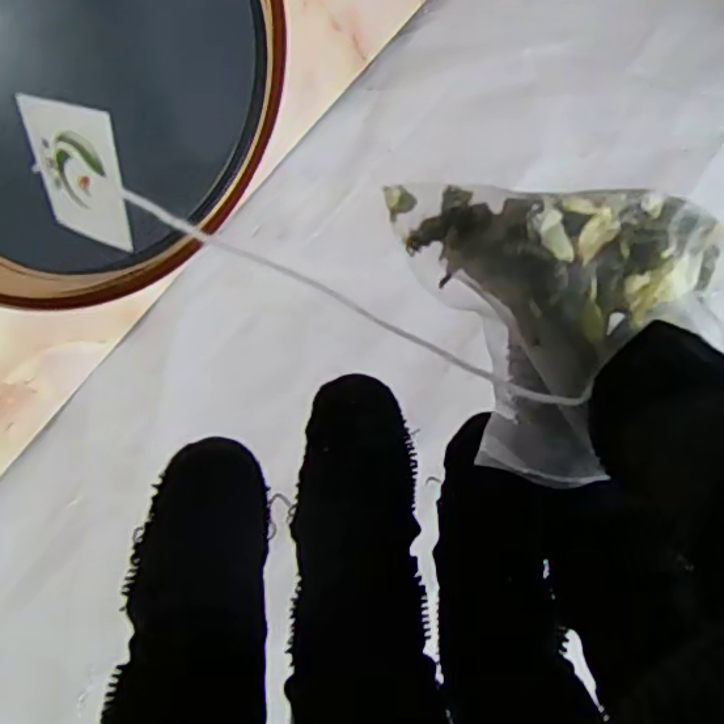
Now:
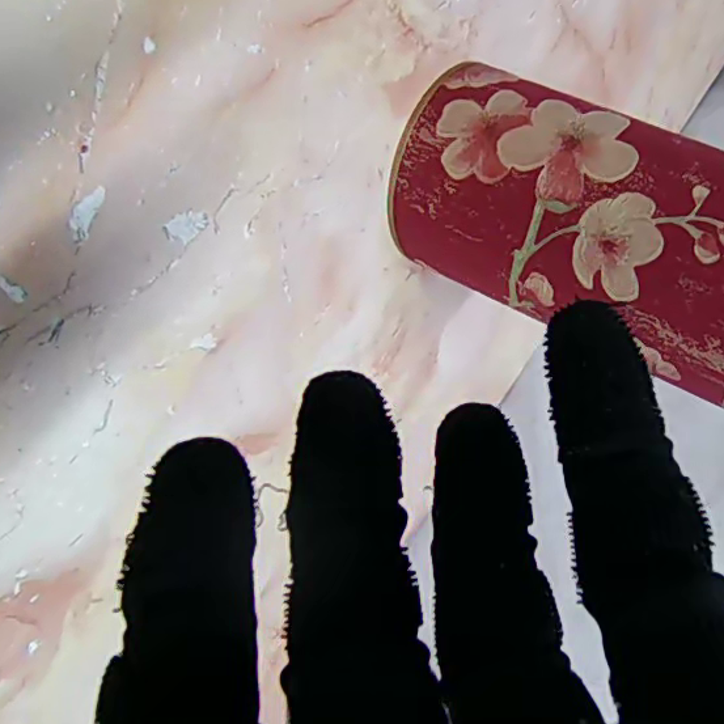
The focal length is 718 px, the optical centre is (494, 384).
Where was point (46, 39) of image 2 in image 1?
out of view
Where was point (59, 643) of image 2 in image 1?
out of view
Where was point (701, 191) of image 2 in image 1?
out of view
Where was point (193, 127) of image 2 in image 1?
out of view
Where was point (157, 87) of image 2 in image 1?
out of view
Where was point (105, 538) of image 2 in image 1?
out of view
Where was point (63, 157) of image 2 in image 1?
out of view
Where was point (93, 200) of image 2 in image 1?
out of view
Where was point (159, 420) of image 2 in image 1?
out of view
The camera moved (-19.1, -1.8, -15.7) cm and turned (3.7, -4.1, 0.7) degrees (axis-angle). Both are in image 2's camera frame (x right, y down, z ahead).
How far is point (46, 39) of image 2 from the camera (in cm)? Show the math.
Match in image 1: out of view, so can't triangulate
Depth by eye: about 17.2 cm
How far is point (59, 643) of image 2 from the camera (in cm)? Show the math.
Match in image 1: out of view, so can't triangulate
Depth by eye: about 26.3 cm
